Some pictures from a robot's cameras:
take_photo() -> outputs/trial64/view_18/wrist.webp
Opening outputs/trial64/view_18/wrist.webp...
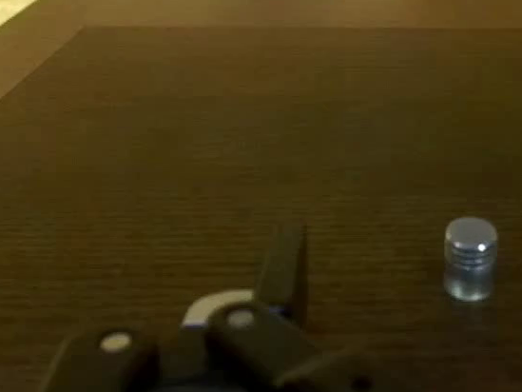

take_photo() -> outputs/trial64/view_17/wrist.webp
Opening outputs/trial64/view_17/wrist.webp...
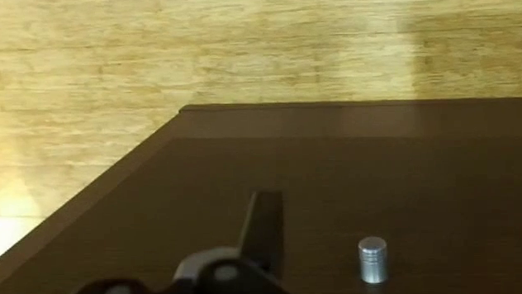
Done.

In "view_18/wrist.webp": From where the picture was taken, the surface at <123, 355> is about 0.110 m away.
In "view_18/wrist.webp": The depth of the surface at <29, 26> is 0.867 m.
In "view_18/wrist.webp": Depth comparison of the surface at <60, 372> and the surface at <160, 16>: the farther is the surface at <160, 16>.
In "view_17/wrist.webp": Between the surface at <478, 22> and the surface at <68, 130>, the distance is 0.919 m.
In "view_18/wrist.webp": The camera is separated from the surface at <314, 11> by 0.808 m.
